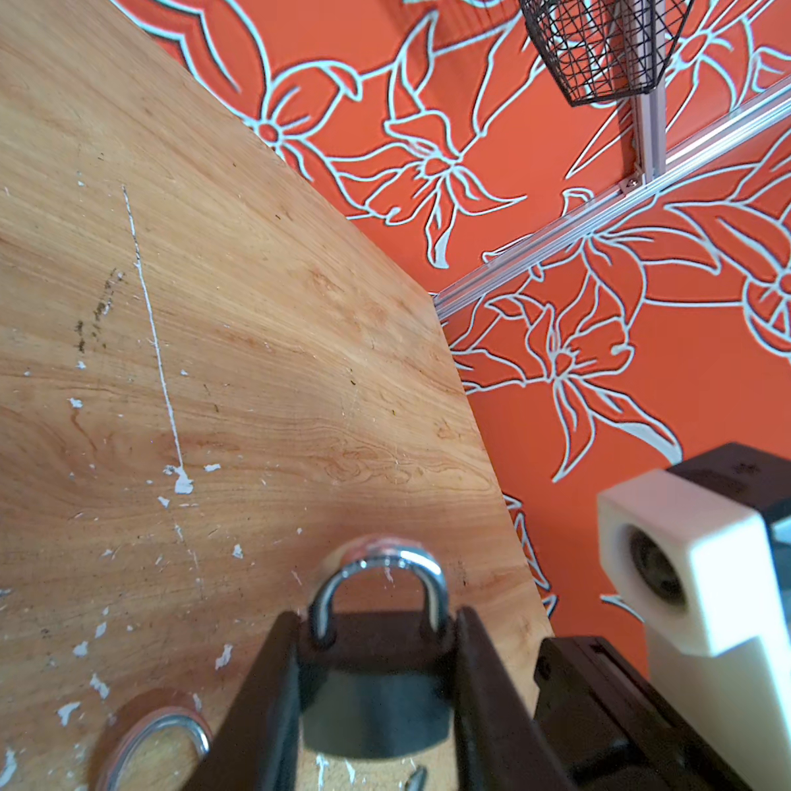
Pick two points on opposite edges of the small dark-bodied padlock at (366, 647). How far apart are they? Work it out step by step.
Real span ~ 2.8 cm
Opposite edges: (298, 647), (453, 647)
Span in the image = 453 - 298 = 155 px
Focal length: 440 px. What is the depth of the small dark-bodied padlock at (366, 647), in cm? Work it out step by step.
Distance from the camera = focal length * real span / span in the image = 440 * 2.8 / 155 = 7.9 cm
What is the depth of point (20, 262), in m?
0.20
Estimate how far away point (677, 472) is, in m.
0.12
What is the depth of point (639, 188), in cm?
71.1
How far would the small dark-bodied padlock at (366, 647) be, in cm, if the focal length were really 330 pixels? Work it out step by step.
Distance from the camera = focal length * real span / span in the image = 330 * 2.8 / 155 = 6.0 cm
